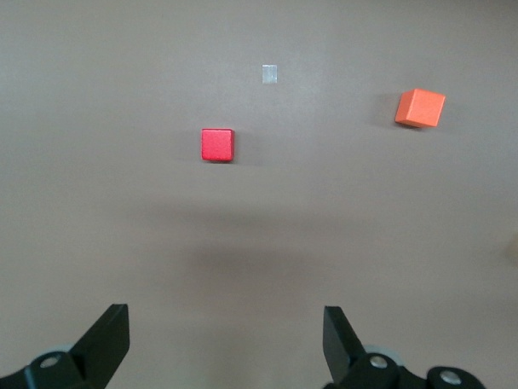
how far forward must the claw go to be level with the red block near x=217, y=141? 36.5 cm.
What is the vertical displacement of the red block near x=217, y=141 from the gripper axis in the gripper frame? Up 10.4 cm.
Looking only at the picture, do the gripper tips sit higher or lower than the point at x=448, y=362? Higher.
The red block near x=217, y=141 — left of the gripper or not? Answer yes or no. Yes.
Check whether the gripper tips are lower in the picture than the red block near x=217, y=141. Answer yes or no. Yes.
